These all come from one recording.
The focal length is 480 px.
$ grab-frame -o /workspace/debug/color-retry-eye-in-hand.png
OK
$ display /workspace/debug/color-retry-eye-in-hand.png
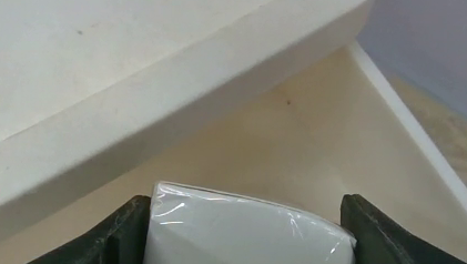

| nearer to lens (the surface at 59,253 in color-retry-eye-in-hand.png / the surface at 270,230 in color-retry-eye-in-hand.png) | The surface at 59,253 in color-retry-eye-in-hand.png |
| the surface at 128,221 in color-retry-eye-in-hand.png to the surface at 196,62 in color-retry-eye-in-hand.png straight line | 5 cm |
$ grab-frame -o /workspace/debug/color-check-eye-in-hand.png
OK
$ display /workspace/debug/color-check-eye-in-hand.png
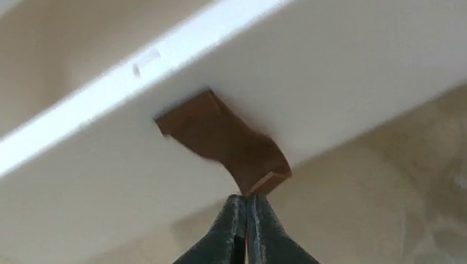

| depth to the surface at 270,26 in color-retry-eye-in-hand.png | 14 cm |
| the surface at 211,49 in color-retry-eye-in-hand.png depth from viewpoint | 14 cm |
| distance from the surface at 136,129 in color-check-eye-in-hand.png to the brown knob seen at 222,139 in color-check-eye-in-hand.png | 3 cm |
